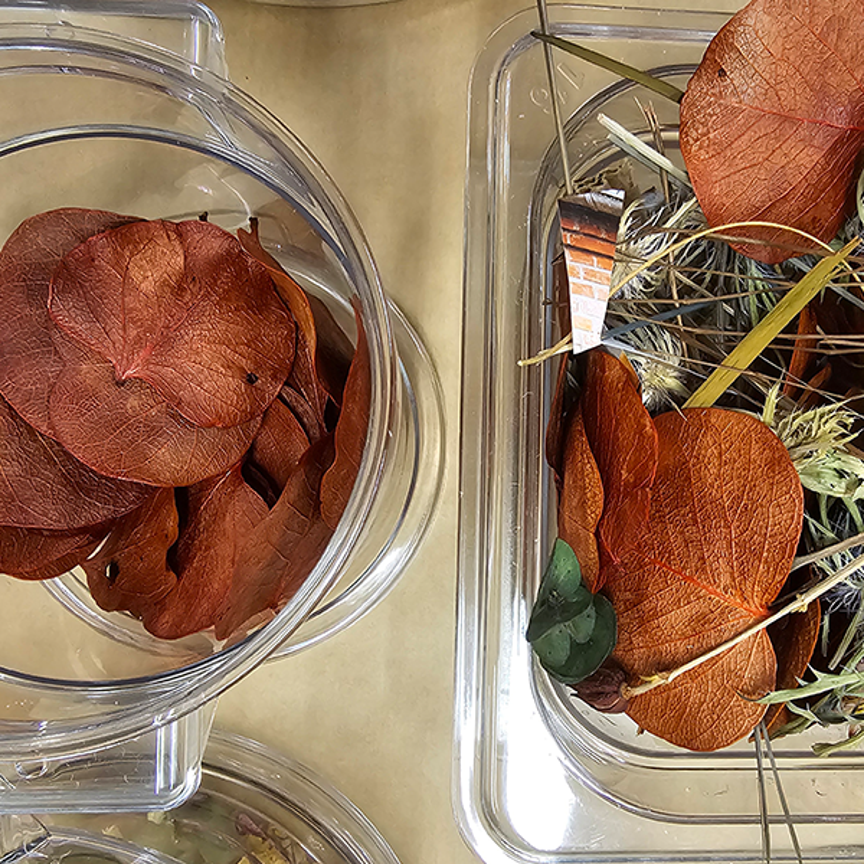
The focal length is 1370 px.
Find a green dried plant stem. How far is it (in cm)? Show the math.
Pixel: (769, 327)
Edges: (693, 406), (856, 238)
Apparent span = √((856 - 693)² + (406 - 238)²) = 234 px
Physical span ≈ 5.4 cm
Distance = focal length × physical span / apparent span = 1370 × 5.4 / 234 = 31.6 cm
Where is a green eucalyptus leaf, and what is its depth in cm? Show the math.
Pixel: (559, 592)
Edges: (532, 642), (572, 549)
Apparent span = √((572 - 532)² + (642 - 549)²) = 101 px
Physical span ≈ 2.3 cm
Distance = focal length × physical span / apparent span = 1370 × 2.3 / 101 = 31.2 cm
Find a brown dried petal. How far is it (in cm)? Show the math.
Pixel: (179, 316)
Edges: (69, 252), (285, 376)
Apparent span = √((285 - 69)² + (376 - 252)²) = 249 px
Physical span ≈ 5.9 cm
Distance = focal length × physical span / apparent span = 1370 × 5.9 / 249 = 32.5 cm
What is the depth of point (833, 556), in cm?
32.2
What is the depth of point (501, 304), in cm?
34.7
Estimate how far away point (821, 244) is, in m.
0.312
